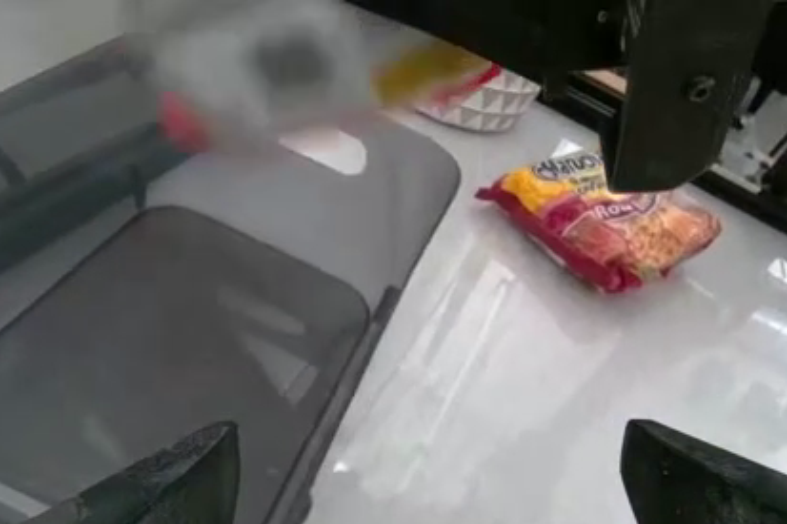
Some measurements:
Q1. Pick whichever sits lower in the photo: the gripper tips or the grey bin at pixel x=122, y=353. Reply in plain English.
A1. The gripper tips are lower in the photo.

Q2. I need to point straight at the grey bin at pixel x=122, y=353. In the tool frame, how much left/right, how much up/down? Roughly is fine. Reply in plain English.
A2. It's 11 cm left and 3 cm down.

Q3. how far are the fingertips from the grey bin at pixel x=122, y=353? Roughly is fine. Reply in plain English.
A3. About 17 cm straight-line.

